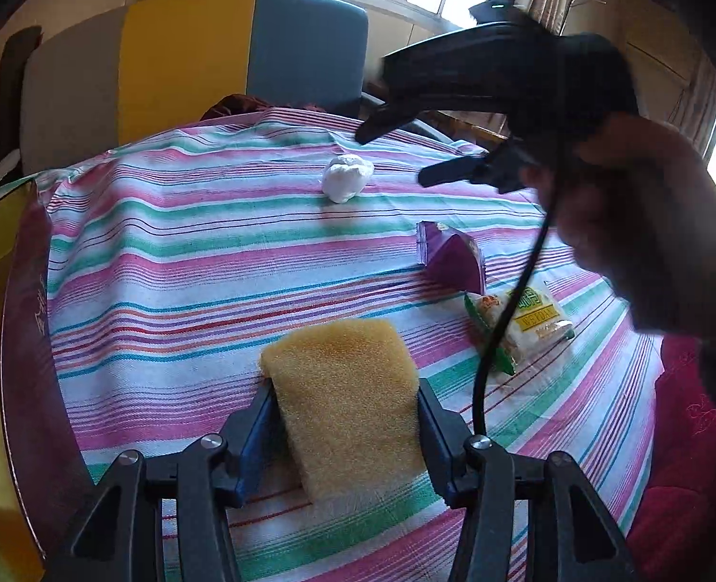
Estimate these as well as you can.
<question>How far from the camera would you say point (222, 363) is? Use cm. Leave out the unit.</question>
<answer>12.3</answer>
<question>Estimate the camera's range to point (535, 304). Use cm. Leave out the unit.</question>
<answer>18.9</answer>
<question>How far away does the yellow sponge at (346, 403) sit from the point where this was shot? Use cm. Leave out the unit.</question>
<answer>10.1</answer>
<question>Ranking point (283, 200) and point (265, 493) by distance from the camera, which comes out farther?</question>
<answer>point (283, 200)</answer>
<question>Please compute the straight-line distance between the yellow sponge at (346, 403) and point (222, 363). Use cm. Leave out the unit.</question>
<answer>6.4</answer>
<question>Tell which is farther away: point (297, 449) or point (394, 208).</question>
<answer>point (394, 208)</answer>
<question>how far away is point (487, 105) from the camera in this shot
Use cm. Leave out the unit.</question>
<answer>12.5</answer>
